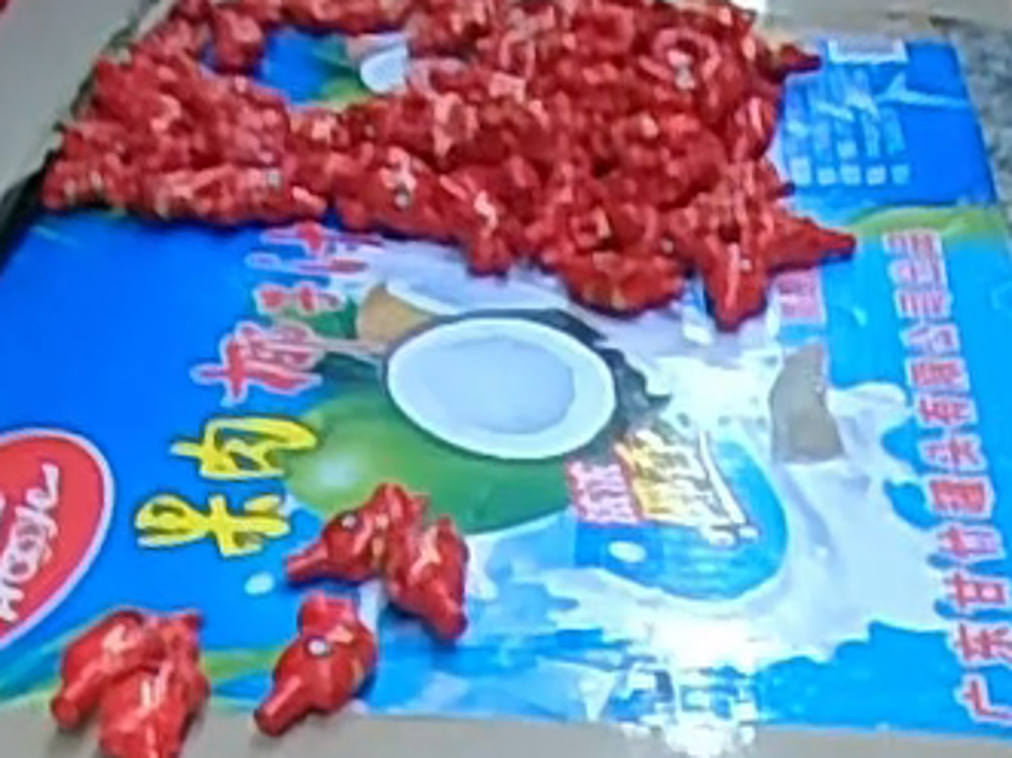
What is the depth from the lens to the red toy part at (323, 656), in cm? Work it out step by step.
Opposite edges: (340, 595), (279, 736)
True size across the line of sight ≈ 3.1 cm
Apparent size = √((340 - 279)² + (736 - 595)²) = 154 px
Focal length ≈ 1970 px
Distance from the camera = focal length · true size / apparent size = 1970 · 3.1 / 154 = 39.7 cm
